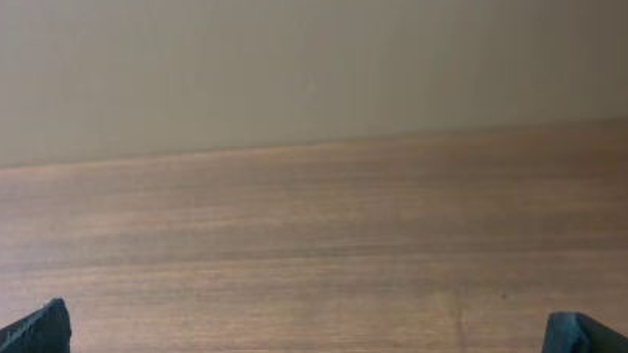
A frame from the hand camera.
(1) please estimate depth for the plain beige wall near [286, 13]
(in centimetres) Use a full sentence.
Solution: Relative to the camera, the plain beige wall near [286, 13] sits at a depth of 56.1 centimetres.
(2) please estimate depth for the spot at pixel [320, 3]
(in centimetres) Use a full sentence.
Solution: Seen from the camera, the spot at pixel [320, 3] lies at a depth of 55.4 centimetres.
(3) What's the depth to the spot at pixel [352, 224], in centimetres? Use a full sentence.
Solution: The spot at pixel [352, 224] appears at a camera distance of 46.9 centimetres.
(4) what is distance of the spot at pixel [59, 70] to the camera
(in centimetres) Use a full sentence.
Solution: The camera sees the spot at pixel [59, 70] at a depth of 60.7 centimetres.
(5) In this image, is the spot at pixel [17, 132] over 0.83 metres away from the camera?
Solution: No.
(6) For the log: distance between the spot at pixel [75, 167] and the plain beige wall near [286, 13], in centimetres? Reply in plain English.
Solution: Straight-line distance, the spot at pixel [75, 167] to the plain beige wall near [286, 13]: 34.1 centimetres.
